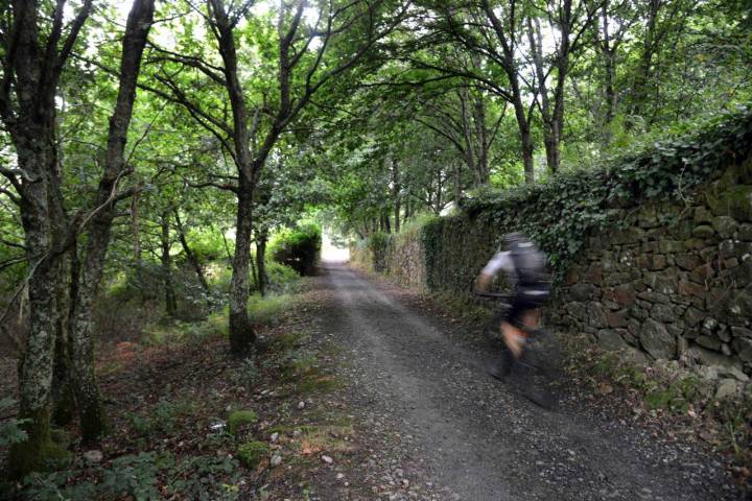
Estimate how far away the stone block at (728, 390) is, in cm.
420.7
